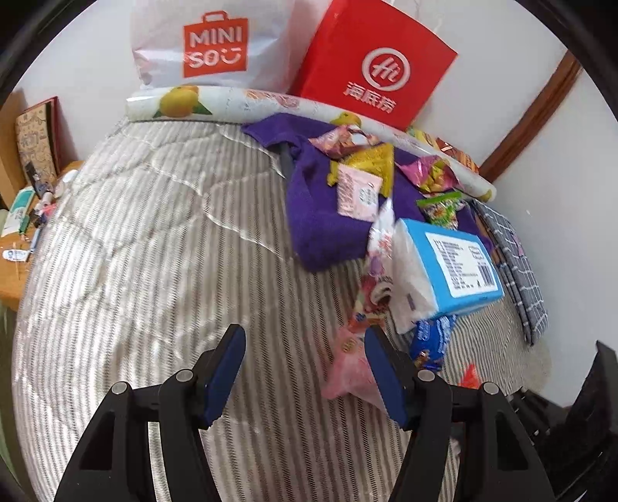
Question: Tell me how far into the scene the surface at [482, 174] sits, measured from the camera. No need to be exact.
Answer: About 61 cm from the camera.

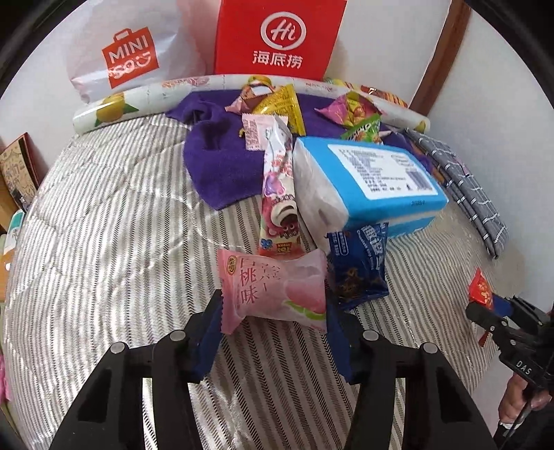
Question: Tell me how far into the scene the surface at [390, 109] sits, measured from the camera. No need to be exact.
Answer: About 39 cm from the camera.

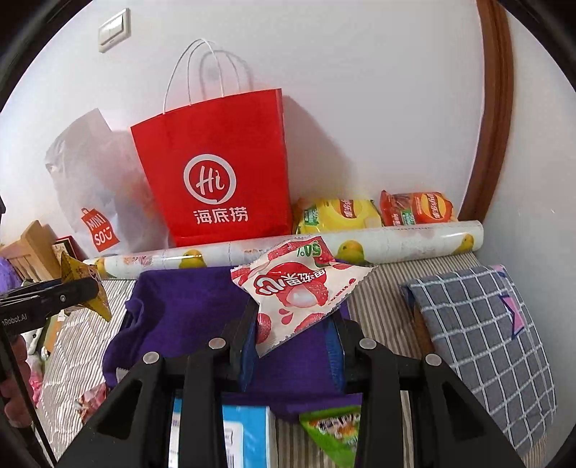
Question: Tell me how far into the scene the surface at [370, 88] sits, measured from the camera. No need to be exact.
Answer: About 31 cm from the camera.

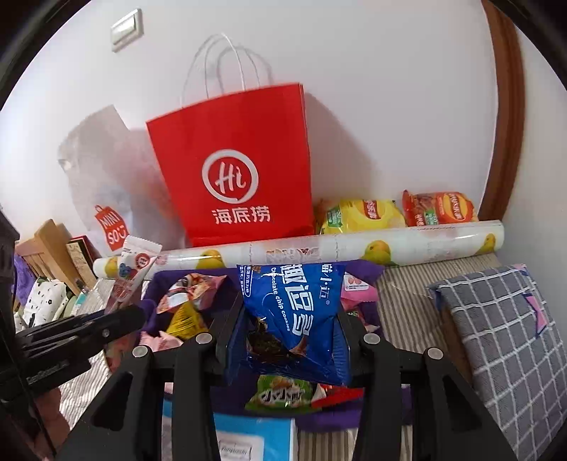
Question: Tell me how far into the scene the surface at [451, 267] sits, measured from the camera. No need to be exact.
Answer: About 30 cm from the camera.

